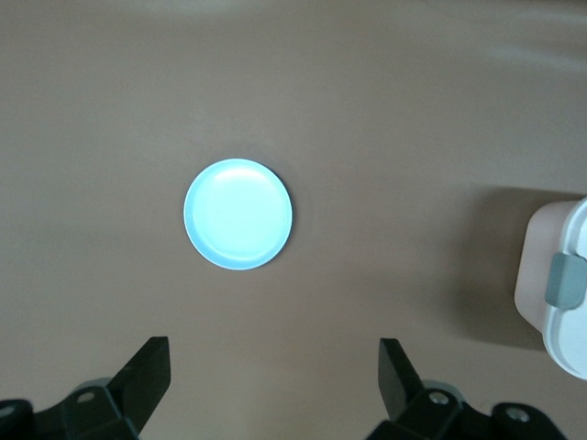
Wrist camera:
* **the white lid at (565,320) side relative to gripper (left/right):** right
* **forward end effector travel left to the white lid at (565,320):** 25.3 centimeters
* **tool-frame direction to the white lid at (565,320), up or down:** down
